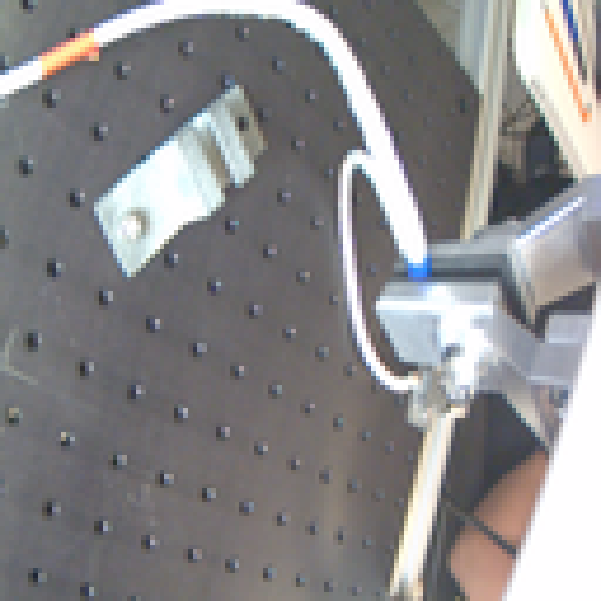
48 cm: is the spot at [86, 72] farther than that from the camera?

no

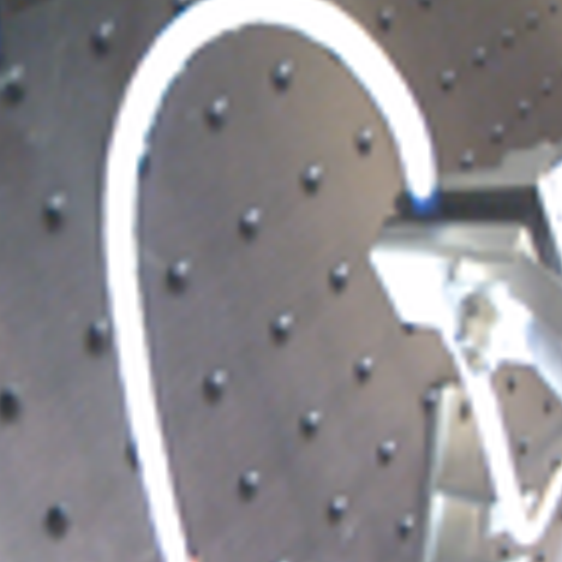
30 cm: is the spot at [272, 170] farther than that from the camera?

no

